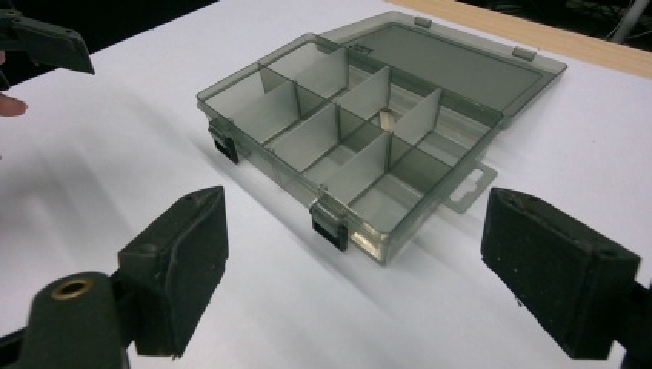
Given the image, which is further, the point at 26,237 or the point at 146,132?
the point at 146,132

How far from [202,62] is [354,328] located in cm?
33.2

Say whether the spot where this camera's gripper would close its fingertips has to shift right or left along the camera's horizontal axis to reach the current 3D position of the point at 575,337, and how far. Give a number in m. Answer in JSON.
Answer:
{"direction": "right", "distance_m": 0.041}

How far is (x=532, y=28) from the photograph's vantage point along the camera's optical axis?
1.310 feet

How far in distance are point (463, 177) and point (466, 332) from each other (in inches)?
3.43

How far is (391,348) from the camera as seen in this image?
0.177m

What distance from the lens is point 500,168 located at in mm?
247

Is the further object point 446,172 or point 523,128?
point 523,128

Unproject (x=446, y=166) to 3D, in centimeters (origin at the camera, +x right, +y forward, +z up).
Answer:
(7.4, 20.3, 1.1)

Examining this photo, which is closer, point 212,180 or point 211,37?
point 212,180

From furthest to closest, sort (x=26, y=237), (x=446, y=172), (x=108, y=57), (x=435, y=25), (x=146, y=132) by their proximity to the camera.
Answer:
(x=108, y=57) > (x=435, y=25) > (x=146, y=132) > (x=26, y=237) > (x=446, y=172)

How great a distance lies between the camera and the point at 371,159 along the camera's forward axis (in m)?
0.222

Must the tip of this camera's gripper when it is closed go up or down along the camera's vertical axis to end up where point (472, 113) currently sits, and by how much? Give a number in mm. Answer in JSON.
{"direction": "up", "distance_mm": 61}

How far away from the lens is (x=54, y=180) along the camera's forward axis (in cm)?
27.6

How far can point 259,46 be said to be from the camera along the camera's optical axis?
1.279ft

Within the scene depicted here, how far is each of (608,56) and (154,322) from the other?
46.2 centimetres

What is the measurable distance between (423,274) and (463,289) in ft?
0.077

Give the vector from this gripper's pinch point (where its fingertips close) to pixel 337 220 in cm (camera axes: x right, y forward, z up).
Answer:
(-0.2, 8.0, -1.2)

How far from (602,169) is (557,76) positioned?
10.0 centimetres

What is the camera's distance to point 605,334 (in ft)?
0.213

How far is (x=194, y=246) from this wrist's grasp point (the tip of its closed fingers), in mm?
55

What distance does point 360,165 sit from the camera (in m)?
0.216

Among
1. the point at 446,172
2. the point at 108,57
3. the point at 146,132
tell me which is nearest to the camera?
the point at 446,172

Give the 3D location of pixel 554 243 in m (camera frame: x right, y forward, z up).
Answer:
(0.049, 0.070, -0.012)

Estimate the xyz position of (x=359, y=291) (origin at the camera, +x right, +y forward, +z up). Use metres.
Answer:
(0.020, 0.198, -0.063)

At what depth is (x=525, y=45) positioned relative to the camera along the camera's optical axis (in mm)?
344

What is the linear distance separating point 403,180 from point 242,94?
16.3cm
